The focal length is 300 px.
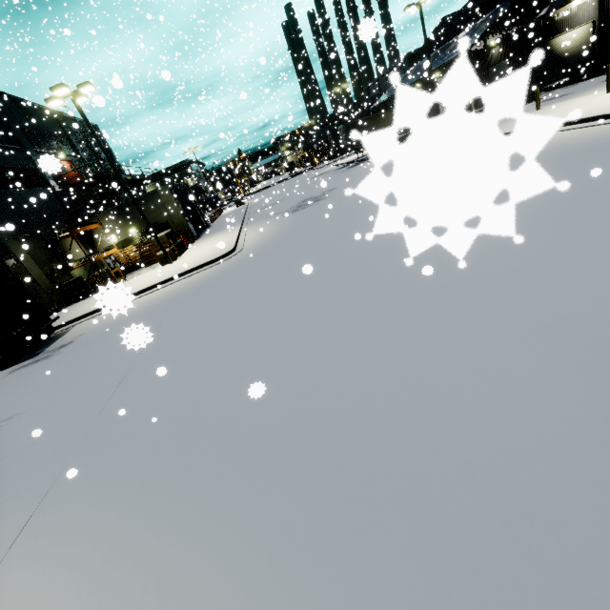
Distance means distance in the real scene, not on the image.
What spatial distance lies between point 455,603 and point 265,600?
1.44m

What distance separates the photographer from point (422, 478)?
9.21ft

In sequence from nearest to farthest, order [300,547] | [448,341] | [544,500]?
[544,500], [300,547], [448,341]

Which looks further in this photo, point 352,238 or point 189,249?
point 189,249

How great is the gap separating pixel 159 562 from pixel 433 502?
274 centimetres

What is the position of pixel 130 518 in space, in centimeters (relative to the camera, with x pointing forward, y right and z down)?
(365, -210, 256)

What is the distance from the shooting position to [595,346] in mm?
3336

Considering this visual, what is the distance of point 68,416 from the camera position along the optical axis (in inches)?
262

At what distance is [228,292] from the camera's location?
34.0 ft

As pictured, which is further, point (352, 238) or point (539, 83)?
point (539, 83)

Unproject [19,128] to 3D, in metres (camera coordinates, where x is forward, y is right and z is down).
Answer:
(23.28, -21.79, -13.50)

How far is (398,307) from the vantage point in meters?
5.52

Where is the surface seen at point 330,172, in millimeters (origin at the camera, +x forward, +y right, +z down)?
(41094, 3403, -17786)

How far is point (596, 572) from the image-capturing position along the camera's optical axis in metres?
1.94

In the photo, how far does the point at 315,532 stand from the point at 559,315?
3888 mm

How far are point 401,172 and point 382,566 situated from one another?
301cm

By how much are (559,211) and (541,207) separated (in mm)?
531

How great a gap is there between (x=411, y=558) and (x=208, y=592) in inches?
70.0

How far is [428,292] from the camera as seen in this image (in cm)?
560

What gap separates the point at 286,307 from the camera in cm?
741

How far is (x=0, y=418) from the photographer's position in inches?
318

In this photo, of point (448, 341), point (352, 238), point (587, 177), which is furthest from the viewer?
point (352, 238)

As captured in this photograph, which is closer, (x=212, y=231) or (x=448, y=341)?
(x=448, y=341)
